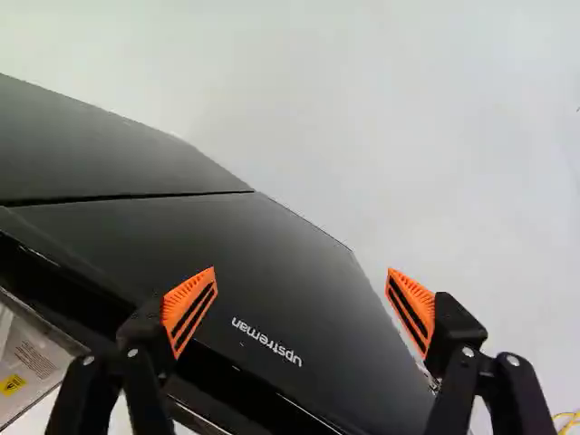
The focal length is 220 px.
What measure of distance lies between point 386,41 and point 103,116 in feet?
3.049

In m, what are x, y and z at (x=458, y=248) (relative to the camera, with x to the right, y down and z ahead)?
(0.650, 0.088, 0.882)

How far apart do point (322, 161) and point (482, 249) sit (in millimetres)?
743

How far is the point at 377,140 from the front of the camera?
0.841 m

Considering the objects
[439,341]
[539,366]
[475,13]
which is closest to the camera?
[439,341]

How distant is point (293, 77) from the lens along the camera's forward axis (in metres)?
0.827

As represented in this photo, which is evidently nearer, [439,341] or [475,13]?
[439,341]

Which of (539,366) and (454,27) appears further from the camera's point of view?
(539,366)

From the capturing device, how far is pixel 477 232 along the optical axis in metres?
0.865

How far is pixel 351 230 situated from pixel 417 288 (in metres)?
0.774

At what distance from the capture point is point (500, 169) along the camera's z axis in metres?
0.819

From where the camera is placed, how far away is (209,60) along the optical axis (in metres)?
0.844

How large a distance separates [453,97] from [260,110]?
2.392ft

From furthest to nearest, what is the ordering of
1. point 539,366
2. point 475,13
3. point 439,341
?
point 539,366
point 475,13
point 439,341

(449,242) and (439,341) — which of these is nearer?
(439,341)

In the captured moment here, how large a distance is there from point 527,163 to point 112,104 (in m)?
1.690

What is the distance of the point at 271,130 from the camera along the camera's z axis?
0.867 m

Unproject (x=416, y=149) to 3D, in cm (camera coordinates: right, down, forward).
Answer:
(45.3, -30.2, 83.4)

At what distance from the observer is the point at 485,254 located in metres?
0.876

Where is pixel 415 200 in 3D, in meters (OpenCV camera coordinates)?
(0.466, -0.106, 0.866)

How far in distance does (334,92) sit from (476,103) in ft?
1.718

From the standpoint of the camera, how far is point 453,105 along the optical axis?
797 mm

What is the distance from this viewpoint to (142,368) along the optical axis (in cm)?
9.7
